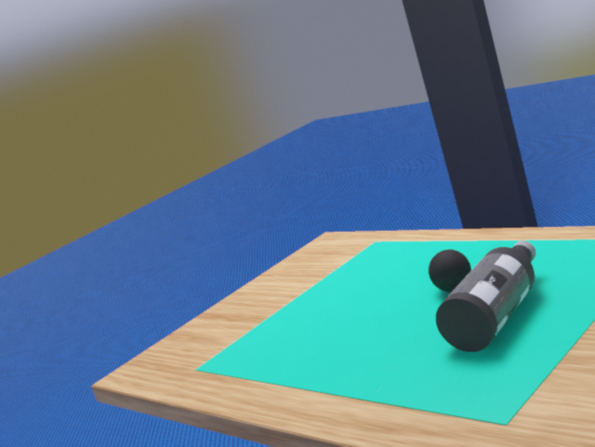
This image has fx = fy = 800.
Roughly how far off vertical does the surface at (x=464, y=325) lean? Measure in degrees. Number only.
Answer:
0
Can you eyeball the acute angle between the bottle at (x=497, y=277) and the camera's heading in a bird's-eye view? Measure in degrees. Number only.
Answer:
41
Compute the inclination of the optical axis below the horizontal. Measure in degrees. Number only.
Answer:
15
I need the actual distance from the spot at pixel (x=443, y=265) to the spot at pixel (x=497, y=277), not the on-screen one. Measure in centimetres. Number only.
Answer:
13.0
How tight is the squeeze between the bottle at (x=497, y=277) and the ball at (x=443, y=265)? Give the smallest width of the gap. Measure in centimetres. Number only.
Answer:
3.4
